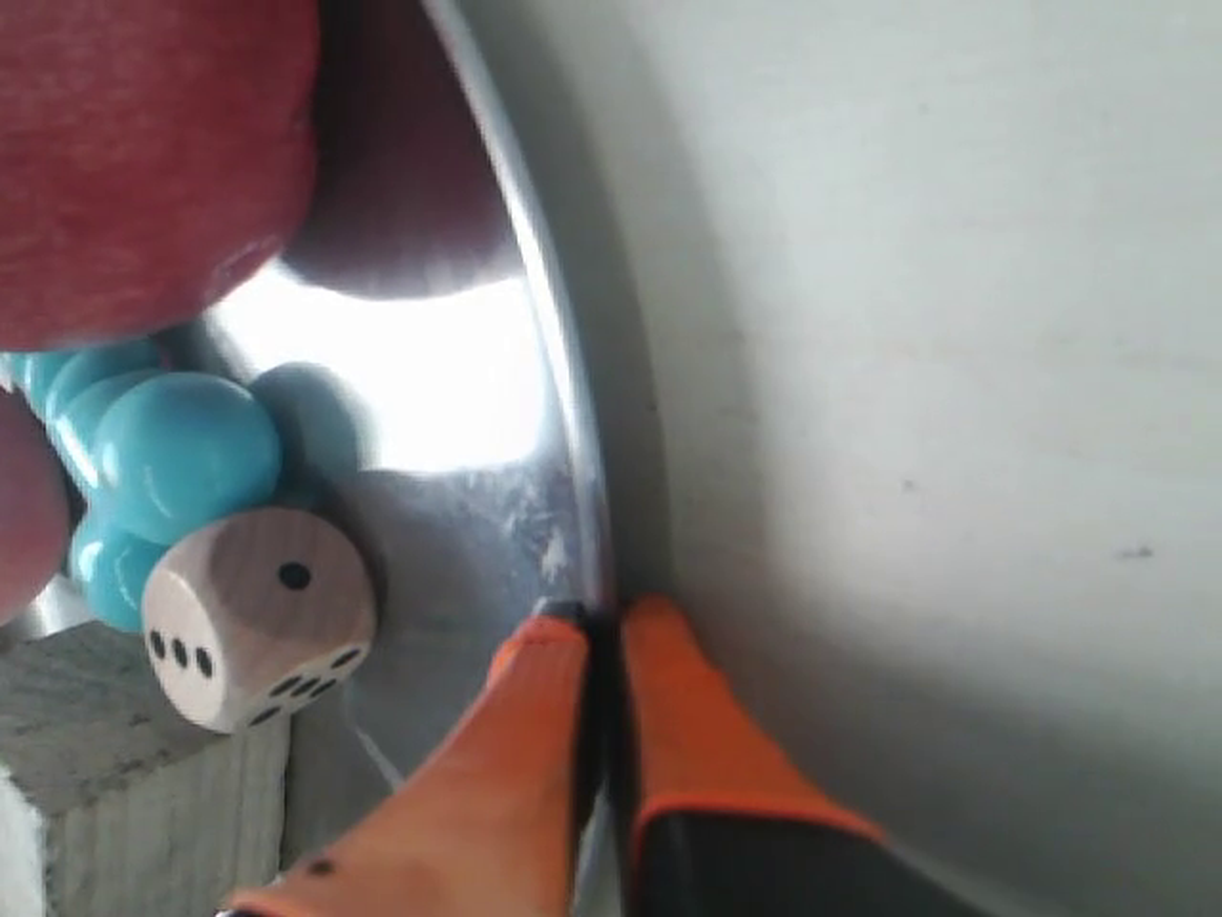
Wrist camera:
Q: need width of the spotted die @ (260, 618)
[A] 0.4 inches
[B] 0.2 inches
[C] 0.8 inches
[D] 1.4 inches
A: D
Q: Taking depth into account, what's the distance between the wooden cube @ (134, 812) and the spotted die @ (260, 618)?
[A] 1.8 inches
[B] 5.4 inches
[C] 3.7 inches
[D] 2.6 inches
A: A
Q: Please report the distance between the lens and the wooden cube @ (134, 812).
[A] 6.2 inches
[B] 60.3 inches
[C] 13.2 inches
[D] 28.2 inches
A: A
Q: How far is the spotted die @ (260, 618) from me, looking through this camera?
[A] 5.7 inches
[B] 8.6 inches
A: A
